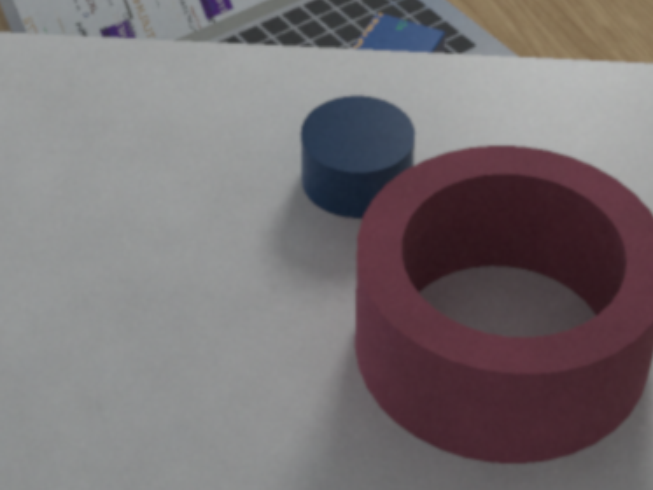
What's the range from the camera to point (x=566, y=468) (cm)?
50.8cm, roughly.
Point (x=482, y=118) or point (x=457, y=200): which one is nearer the camera?
The nearer one is point (x=457, y=200).
Point (x=139, y=25) vs the cylinder at pixel (x=354, y=153), which is nearer the lens?
The cylinder at pixel (x=354, y=153), by the look of it.
In this image, is point (x=333, y=32) over 80cm away from the camera? Write 1 for yes and 0 for no.
1
Given point (x=391, y=109) and point (x=412, y=319), return the one farther from the camera.
Farther: point (x=391, y=109)
